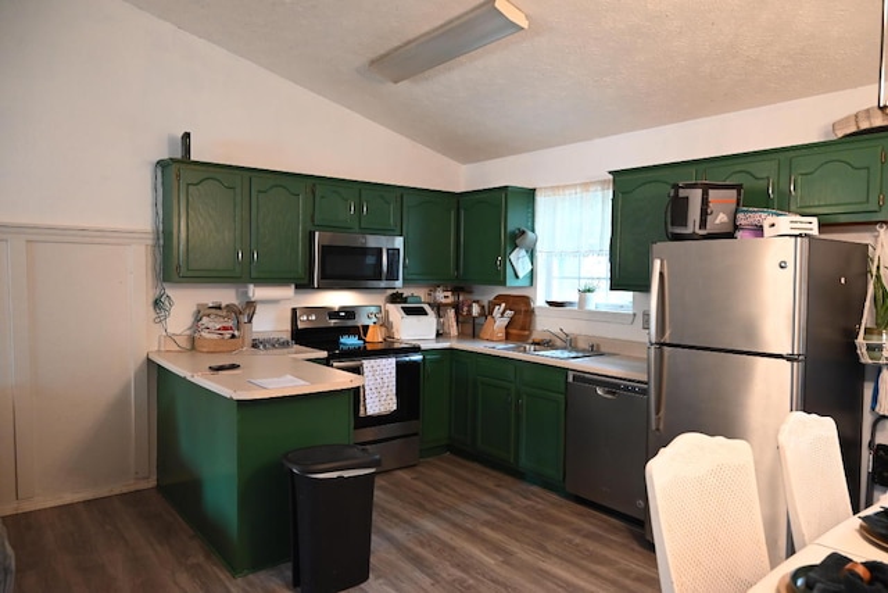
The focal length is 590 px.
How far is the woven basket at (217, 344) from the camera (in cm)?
388.0
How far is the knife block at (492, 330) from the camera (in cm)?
488.9
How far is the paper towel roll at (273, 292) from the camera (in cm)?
418.8
